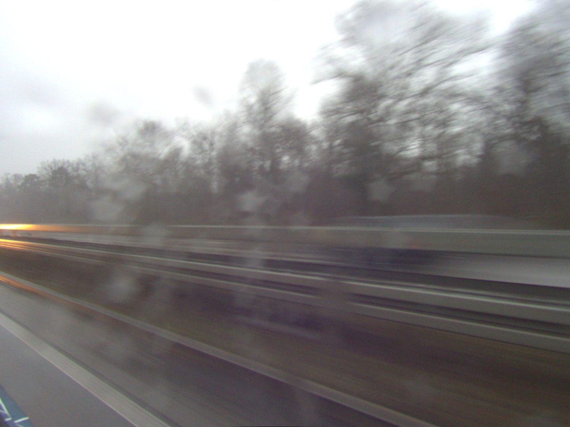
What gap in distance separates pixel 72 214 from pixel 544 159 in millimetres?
84003

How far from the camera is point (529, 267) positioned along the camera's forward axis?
2.83m

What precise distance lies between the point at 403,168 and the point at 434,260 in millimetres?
30121

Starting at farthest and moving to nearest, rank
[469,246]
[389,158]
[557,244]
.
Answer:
[389,158], [469,246], [557,244]

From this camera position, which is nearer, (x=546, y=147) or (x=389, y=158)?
(x=546, y=147)

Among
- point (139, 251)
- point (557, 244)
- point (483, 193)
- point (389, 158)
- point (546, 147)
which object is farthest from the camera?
point (389, 158)

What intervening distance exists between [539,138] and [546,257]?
38228 millimetres

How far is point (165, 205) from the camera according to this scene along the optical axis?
5606cm

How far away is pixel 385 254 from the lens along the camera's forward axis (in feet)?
11.4

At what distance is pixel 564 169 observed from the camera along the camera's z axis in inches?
881

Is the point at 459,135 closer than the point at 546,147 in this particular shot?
No

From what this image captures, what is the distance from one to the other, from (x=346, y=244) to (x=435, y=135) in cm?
2447

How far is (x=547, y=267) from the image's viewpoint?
282 centimetres

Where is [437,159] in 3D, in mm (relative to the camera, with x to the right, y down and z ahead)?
(10523, -3606, 24877)

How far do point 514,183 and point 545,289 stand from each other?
25618mm

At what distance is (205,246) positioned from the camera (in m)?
5.27

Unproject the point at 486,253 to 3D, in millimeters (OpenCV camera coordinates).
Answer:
(1645, 320, 2953)

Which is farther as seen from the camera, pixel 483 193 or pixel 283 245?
pixel 483 193

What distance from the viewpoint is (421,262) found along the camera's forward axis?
3.31 metres

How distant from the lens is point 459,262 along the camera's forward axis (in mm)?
3172

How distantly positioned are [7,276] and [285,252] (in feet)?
26.6

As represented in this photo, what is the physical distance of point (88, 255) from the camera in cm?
755

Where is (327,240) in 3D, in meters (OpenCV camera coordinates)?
(0.47, 0.29, 3.94)
